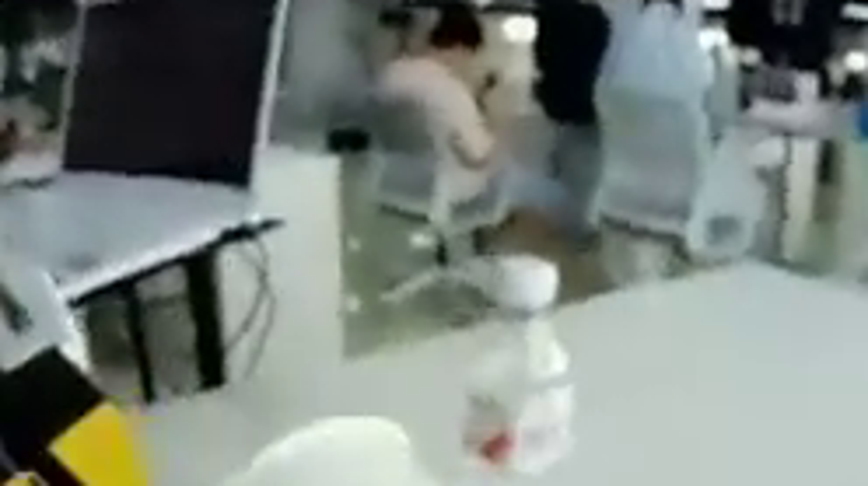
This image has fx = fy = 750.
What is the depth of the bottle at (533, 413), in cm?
42.9
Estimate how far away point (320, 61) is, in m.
4.75
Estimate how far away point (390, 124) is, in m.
2.77
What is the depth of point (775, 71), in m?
3.03
